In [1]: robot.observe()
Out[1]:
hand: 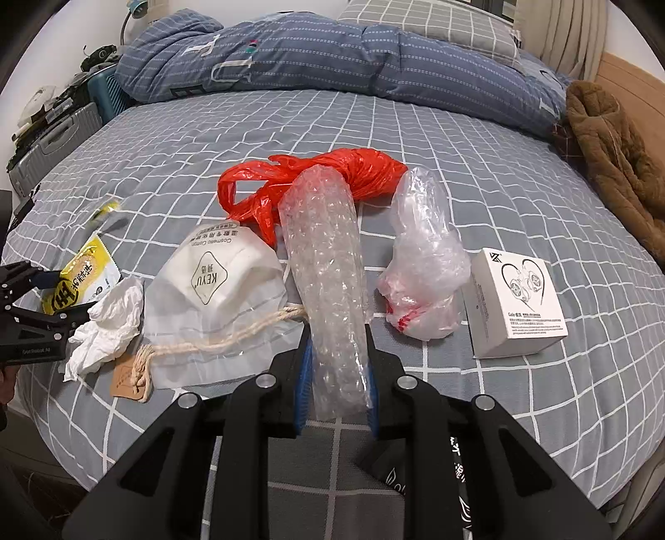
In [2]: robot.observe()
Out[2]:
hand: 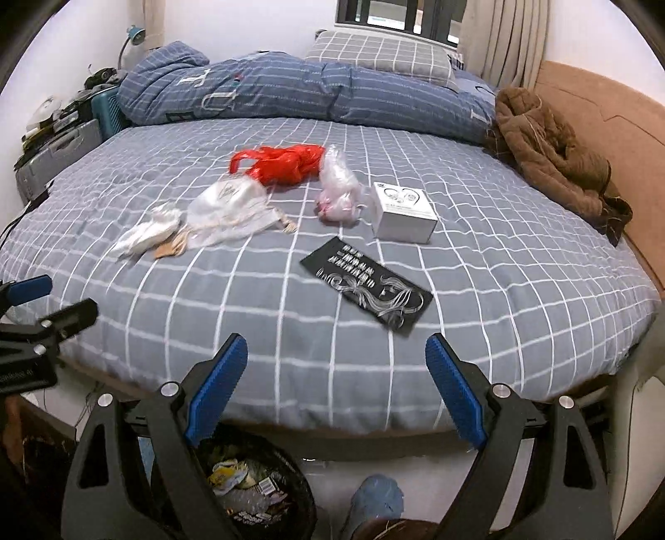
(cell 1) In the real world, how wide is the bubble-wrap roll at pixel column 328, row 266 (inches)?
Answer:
The bubble-wrap roll at pixel column 328, row 266: about 1.2 inches.
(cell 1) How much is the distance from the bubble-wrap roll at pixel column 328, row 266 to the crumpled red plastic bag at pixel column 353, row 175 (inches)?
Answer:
3.8 inches
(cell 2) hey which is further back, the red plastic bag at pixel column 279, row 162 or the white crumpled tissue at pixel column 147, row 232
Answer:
The red plastic bag lies farther out.
